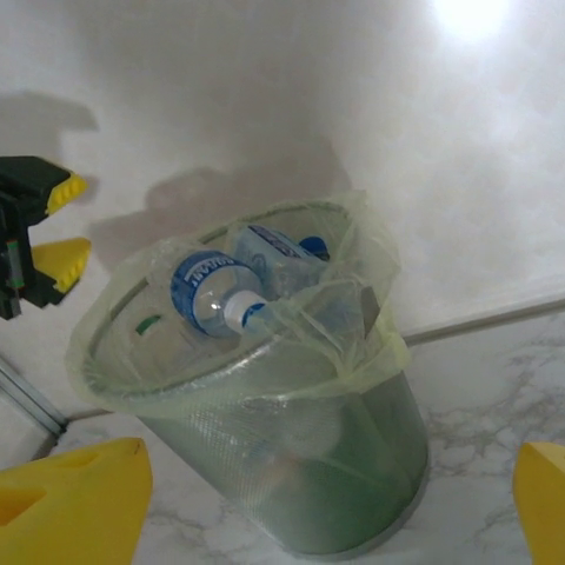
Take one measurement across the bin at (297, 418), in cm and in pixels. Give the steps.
Physical span ≈ 21.7 cm
Edge pixels: (124, 411), (403, 366)
Span in pixels = sqrt((403 - 124)^2 + (411 - 366)^2) = 283 px
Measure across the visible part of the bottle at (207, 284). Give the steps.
Physical span ≈ 5.9 cm
Edge pixels: (182, 317), (229, 257)
Span in pixels = sqrt((229 - 182)^2 + (317 - 257)^2) = 76 px
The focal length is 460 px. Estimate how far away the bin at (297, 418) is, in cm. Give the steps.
Depth = focal length * physical span / span in pixels = 460 * 21.7 / 283 = 35.3 cm
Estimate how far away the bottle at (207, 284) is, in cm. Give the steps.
Depth = focal length * physical span / span in pixels = 460 * 5.9 / 76 = 35.7 cm
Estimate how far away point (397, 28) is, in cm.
45.6
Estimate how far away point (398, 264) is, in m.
0.335
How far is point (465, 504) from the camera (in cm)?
45.1
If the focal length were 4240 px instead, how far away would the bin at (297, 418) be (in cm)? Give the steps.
Depth = focal length * physical span / span in pixels = 4240 * 21.7 / 283 = 325.1 cm
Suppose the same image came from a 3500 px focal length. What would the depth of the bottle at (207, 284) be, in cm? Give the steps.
Depth = focal length * physical span / span in pixels = 3500 * 5.9 / 76 = 271.7 cm
